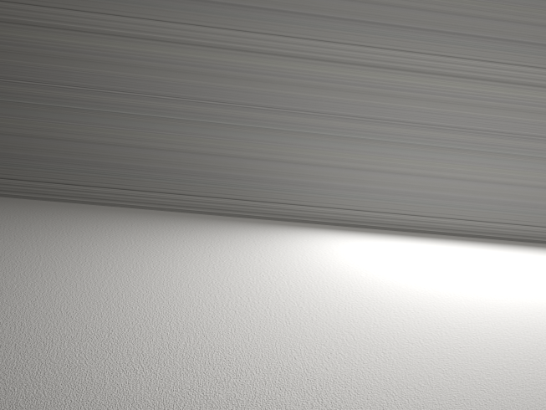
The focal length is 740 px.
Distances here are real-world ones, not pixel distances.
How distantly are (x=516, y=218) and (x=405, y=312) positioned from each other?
65.1 inches

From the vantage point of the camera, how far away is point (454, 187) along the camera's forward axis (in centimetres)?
403

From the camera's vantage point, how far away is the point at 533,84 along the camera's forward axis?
3.96 metres

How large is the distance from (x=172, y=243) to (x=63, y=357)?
4.11ft

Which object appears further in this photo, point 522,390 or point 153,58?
point 153,58

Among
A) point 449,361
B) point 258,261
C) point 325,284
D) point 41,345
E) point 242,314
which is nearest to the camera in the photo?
point 41,345

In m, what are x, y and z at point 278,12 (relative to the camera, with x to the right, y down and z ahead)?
(0.03, -0.98, 3.69)

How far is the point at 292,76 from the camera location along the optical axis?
12.4 feet

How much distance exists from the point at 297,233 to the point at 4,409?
2148mm

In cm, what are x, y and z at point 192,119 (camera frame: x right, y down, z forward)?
(-41, -44, 375)

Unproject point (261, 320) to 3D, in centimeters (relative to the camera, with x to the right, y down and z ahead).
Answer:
(-4, 38, 249)

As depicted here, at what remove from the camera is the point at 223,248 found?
3.29 metres

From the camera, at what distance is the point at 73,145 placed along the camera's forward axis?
146 inches

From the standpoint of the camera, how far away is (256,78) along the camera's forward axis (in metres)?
3.75

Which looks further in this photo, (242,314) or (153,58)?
(153,58)

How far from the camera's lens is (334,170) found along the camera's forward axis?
3.92 metres

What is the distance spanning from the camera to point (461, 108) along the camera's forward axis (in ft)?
12.9

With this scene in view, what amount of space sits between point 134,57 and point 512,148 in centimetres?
207

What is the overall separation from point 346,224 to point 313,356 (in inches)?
70.9

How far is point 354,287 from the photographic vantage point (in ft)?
9.73

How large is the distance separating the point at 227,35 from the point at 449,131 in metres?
1.29

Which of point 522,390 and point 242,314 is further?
point 242,314

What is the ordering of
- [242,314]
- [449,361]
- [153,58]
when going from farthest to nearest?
[153,58], [242,314], [449,361]
